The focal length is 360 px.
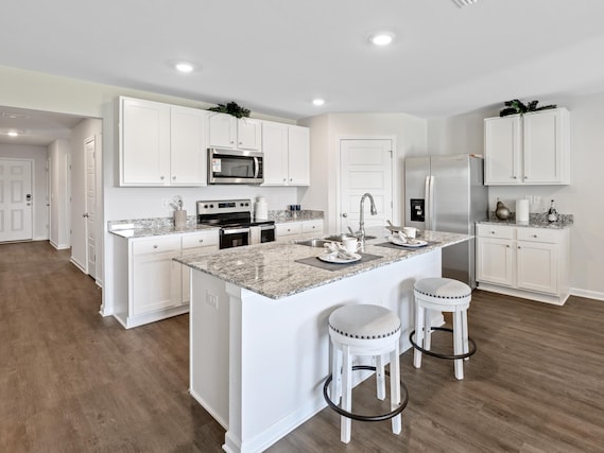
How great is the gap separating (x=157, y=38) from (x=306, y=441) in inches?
109

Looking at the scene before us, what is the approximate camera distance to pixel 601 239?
4176 millimetres

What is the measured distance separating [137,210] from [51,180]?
585 cm

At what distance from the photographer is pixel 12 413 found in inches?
81.2

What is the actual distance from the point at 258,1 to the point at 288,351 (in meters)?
2.00

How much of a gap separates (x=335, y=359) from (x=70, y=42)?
2.87m

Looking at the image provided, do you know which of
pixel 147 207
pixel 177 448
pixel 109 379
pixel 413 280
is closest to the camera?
pixel 177 448

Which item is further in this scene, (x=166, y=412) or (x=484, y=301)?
(x=484, y=301)

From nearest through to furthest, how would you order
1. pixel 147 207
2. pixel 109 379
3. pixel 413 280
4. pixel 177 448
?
pixel 177 448, pixel 109 379, pixel 413 280, pixel 147 207

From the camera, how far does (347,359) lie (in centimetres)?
184

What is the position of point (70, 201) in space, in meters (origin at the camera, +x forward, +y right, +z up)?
(6.84, -4.47, 0.49)

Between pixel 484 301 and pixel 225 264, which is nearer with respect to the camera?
pixel 225 264

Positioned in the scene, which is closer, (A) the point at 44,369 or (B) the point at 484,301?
(A) the point at 44,369

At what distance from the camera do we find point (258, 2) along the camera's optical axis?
2096 millimetres

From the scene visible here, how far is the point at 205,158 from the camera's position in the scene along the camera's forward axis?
161 inches

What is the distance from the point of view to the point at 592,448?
5.97ft

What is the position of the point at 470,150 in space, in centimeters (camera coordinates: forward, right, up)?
(504, 235, 107)

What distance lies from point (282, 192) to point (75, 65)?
2996 millimetres

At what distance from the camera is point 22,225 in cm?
830

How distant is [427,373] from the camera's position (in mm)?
2537

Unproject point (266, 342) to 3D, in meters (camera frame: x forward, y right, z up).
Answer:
(1.81, -0.18, -0.58)

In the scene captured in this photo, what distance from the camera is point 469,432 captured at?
193cm

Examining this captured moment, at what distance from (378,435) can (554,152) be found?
388 cm
